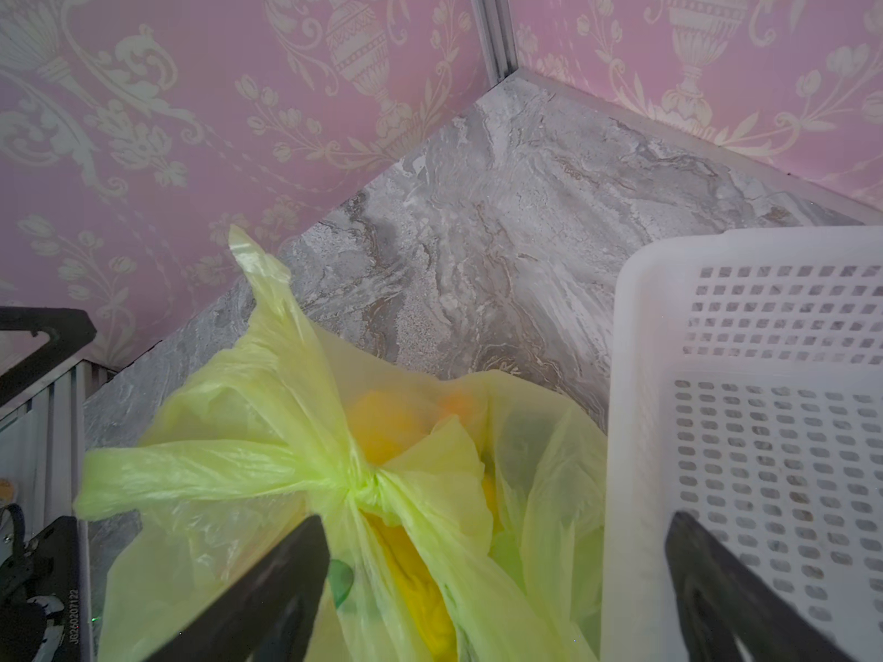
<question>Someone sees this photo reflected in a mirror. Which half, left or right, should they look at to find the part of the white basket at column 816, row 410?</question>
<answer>left</answer>
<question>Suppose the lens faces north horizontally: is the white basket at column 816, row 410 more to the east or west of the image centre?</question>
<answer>east</answer>
